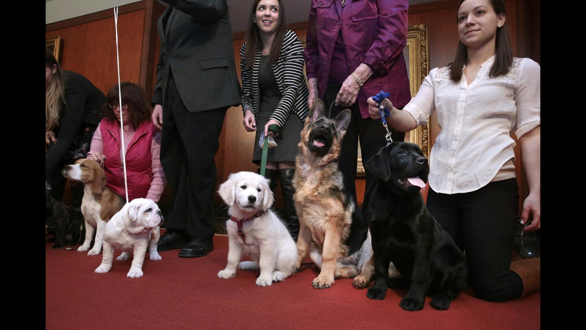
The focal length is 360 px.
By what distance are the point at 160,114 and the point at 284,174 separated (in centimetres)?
121

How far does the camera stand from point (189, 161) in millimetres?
2803

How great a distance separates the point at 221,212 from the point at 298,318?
477cm

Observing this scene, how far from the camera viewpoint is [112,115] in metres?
3.39

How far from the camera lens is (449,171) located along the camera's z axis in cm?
202

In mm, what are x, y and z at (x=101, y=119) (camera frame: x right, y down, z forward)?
(-1831, -431, 3480)

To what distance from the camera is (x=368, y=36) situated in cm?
247

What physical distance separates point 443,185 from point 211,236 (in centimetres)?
178

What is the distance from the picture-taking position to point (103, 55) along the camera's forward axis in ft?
20.9

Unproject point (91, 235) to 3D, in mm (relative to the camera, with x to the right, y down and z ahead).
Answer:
(-1675, 583, 3018)

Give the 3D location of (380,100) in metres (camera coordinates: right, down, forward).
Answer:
(0.46, -0.34, 1.91)

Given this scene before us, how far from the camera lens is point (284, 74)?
284 cm

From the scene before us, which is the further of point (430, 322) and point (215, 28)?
point (215, 28)

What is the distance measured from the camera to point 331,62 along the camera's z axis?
2605 mm

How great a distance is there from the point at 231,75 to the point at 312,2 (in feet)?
2.69

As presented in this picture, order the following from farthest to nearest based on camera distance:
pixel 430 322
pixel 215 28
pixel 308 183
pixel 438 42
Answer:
pixel 438 42 > pixel 215 28 > pixel 308 183 > pixel 430 322

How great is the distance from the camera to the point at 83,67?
257 inches

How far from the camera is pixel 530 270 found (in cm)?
199

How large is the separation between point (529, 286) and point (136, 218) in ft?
7.29

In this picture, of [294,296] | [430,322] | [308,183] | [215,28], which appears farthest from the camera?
[215,28]

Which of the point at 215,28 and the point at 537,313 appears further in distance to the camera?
the point at 215,28

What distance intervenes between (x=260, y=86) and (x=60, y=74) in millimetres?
1878

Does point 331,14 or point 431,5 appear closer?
point 331,14
